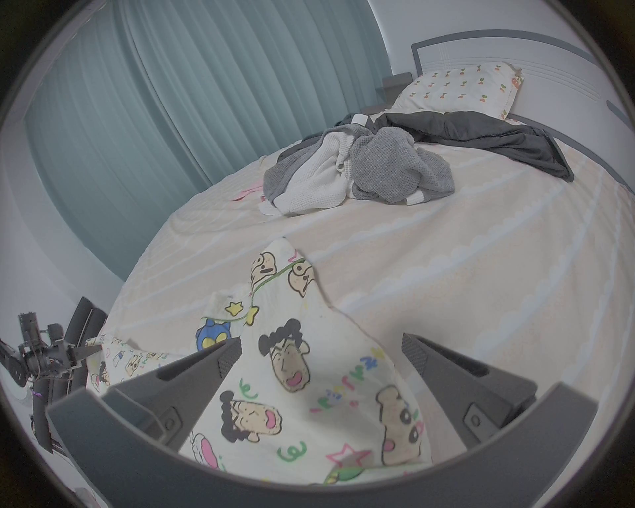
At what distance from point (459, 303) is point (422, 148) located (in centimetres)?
22.8

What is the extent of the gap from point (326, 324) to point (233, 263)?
196 millimetres

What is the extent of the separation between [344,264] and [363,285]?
0.110 ft

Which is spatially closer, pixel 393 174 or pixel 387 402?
pixel 387 402

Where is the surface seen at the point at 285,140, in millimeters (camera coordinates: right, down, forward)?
(-230, -824, 1095)

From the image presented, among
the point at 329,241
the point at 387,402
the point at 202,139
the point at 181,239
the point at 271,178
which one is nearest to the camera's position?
the point at 387,402

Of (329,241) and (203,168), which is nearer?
(329,241)

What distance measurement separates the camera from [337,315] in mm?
125

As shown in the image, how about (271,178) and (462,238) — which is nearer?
(462,238)

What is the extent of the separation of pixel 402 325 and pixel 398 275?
0.149ft

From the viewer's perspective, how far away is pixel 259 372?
0.12m

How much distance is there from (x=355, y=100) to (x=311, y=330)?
1.61m

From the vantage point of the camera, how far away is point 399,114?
30.0 cm

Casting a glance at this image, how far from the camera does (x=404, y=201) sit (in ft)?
0.70

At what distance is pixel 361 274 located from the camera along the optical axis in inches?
6.34

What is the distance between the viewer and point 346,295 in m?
0.15

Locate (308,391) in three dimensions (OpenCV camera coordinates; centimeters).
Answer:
(-0.6, 9.6, 10.1)

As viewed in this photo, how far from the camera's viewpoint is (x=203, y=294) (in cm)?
23.3

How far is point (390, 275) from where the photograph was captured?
0.15 m

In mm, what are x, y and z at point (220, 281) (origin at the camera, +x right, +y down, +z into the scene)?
(-147, 41, 237)

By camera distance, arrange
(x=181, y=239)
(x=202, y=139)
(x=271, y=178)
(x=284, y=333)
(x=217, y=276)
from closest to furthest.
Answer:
(x=284, y=333) < (x=217, y=276) < (x=271, y=178) < (x=181, y=239) < (x=202, y=139)

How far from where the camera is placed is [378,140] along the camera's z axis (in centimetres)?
20.1
